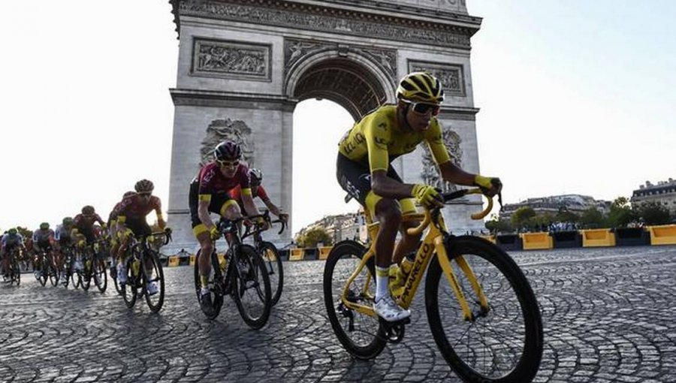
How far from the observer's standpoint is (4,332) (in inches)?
176

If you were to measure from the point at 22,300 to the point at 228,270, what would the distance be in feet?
18.3

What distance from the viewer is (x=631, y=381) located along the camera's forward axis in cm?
208

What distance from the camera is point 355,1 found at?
23641 millimetres

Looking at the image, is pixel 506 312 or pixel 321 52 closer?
pixel 506 312

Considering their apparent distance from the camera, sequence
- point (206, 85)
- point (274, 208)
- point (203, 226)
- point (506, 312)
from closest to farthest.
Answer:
point (506, 312) → point (203, 226) → point (274, 208) → point (206, 85)

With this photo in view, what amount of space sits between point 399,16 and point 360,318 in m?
23.9

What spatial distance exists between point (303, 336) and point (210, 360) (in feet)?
2.62

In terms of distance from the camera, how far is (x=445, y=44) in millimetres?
25250

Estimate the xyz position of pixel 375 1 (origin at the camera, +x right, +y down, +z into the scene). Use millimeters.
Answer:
(1955, -9974, 23859)

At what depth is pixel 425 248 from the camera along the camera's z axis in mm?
2316

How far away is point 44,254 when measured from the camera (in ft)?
38.5

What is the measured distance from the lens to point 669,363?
90.9 inches

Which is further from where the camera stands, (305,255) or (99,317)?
(305,255)

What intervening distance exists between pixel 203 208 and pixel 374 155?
2477 mm

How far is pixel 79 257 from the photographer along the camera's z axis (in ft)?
29.9

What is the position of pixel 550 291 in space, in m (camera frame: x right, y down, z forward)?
(2.39, 1.12, 5.09)

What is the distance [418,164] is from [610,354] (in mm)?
21399

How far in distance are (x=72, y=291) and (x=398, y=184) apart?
864cm

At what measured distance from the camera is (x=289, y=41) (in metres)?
22.9

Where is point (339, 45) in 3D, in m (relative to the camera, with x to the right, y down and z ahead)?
(0.06, -7.58, 23.55)

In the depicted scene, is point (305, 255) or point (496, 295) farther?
point (305, 255)

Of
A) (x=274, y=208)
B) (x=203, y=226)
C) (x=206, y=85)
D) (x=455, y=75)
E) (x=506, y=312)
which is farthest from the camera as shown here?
(x=455, y=75)
